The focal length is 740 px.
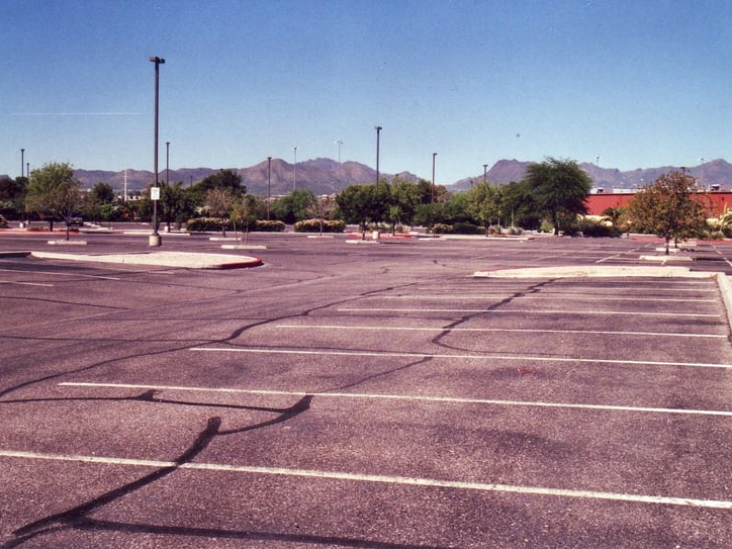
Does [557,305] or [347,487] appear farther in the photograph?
[557,305]

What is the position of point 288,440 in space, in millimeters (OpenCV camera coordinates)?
(-656, 1407, 6297)

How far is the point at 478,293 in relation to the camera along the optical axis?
58.8 feet

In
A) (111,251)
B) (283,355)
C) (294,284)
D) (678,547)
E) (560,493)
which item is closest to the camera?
(678,547)

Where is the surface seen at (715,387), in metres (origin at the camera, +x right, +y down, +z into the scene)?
(3.87, 1.25, 8.14)

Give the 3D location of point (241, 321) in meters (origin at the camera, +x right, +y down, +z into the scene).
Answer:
(-2.27, 0.85, 13.53)

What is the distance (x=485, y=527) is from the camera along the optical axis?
4.52 meters

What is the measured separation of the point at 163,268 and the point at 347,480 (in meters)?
21.7

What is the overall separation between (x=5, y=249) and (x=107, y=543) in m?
34.9

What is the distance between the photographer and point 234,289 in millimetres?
20187

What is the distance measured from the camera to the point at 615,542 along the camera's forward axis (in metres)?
4.30

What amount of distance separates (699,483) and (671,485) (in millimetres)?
216

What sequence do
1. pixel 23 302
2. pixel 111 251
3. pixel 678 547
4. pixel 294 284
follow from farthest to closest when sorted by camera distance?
pixel 111 251 > pixel 294 284 > pixel 23 302 > pixel 678 547

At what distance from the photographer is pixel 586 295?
56.4ft

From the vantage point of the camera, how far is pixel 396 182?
247 feet

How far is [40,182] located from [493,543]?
61.6 meters

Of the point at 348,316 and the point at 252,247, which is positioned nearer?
the point at 348,316

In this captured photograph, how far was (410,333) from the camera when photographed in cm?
1190

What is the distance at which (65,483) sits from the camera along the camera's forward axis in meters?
5.33

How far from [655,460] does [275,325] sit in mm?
8167

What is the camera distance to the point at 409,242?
5730cm

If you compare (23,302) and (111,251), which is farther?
(111,251)

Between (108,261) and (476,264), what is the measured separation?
1478cm
